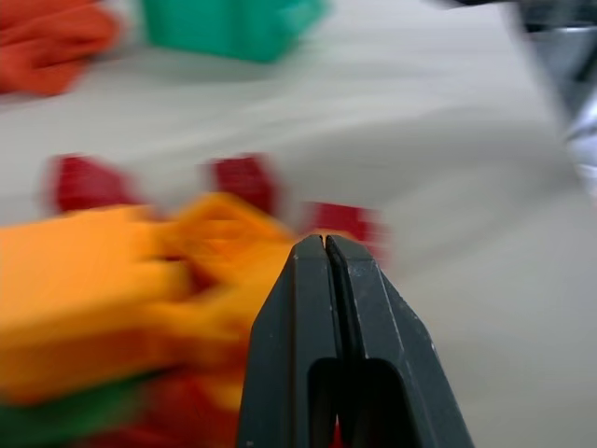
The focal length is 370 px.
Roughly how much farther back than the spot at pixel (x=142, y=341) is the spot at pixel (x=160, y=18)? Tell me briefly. That's about 9.6in.
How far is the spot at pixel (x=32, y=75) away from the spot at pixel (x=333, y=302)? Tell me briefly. ~12.9in
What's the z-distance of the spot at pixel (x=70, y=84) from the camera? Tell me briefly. Roughly 11.7in.
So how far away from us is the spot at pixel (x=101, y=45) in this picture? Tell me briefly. Depth: 11.8in.
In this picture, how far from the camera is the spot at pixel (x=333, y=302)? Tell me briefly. It's about 2.7in away.
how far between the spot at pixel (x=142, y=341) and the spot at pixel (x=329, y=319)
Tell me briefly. Straight line: 2.9in.
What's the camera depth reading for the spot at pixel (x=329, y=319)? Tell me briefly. About 2.5in.
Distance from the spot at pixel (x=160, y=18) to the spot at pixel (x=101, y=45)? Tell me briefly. Around 3.1in, point to point.
